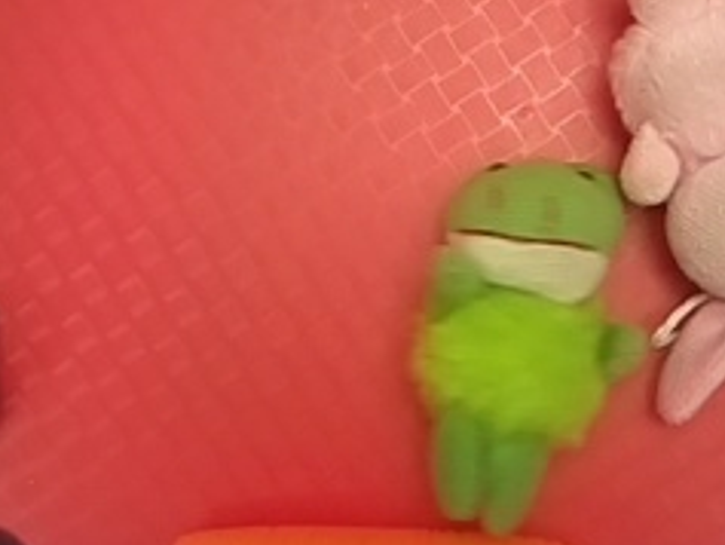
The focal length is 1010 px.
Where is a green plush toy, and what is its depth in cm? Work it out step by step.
Pixel: (521, 353)
Edge pixels: (498, 166), (547, 462)
Size in the image = √((547 − 498)² + (462 − 166)²) = 300 px
Real size ≈ 6.4 cm
Distance = focal length × real size / size in the image = 1010 × 6.4 / 300 = 21.5 cm
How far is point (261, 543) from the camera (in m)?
0.23
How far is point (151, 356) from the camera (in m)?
0.24
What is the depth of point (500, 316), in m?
0.21
